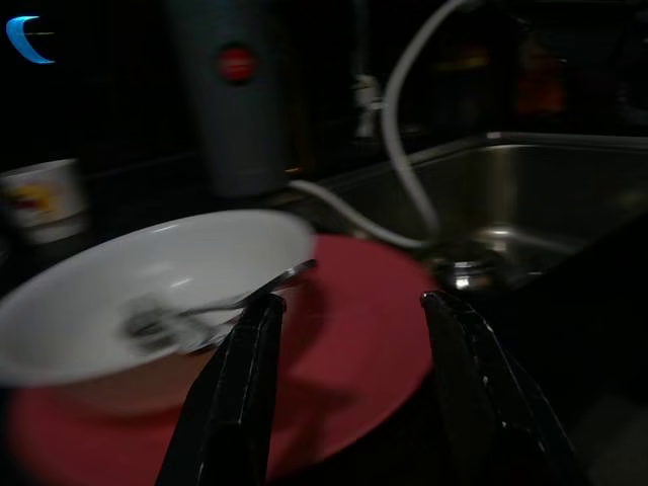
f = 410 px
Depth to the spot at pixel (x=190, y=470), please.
6.0 cm
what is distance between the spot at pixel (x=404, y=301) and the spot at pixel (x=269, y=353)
15.0 cm
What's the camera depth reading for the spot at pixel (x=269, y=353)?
8.7 cm
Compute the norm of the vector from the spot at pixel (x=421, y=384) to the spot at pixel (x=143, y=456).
11.7 cm
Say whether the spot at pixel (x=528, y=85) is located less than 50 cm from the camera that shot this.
no
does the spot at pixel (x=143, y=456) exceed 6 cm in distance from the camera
yes
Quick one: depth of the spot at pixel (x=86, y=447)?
16.2 cm
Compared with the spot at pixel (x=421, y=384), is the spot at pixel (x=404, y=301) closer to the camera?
no
